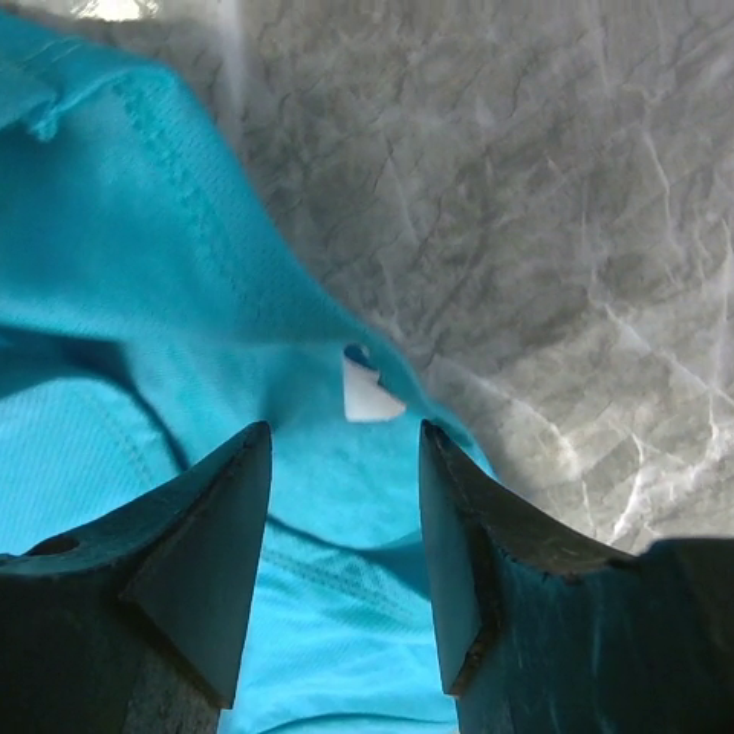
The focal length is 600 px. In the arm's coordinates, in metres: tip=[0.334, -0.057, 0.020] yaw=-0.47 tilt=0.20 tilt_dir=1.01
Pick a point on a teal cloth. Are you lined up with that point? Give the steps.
Teal cloth: at (87, 302)
Spot straight below the gripper: (343, 411)
Gap right in the picture ~ -0.046 m
Gap up in the picture ~ 0.047 m
Picture right, in the arm's axes = (cos(yaw), sin(yaw)) = (cos(-0.47), sin(-0.47)) = (0.892, -0.453)
Picture up, in the arm's axes = (-sin(yaw), cos(yaw)) = (0.453, 0.892)
Move = gap right * picture right + gap up * picture up = -0.046 * (0.892, -0.453) + 0.047 * (0.453, 0.892) = (-0.020, 0.063) m
New position = tip + move = (0.334, -0.057) + (-0.020, 0.063) = (0.314, 0.006) m
Length of the move = sqrt((-0.020)**2 + 0.063**2) = 0.066 m
Lined up (within 0.02 m)? 0.066 >= 0.02, so no
